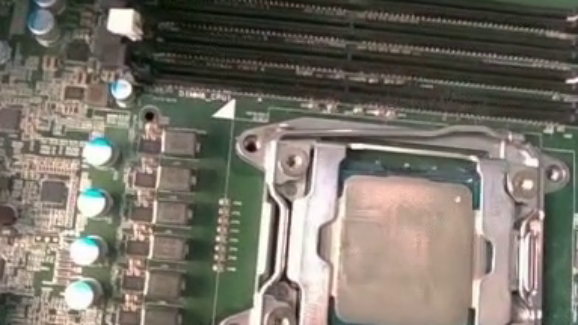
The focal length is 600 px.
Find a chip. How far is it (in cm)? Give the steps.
Position in the image: (405, 247)
Edges: (334, 253), (473, 253)
Size in the image = 473 - 334 = 139 px
Physical size ≈ 4.0 cm
Distance = focal length · physical size / size in the image = 600 · 4.0 / 139 = 17.3 cm
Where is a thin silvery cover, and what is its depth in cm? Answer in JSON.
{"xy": [522, 260], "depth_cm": 17.5}
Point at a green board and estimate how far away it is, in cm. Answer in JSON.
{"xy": [30, 139], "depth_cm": 18.2}
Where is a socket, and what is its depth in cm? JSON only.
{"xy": [293, 287], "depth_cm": 17.4}
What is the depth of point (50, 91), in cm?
18.5
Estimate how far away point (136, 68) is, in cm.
17.3
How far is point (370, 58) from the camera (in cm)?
18.6
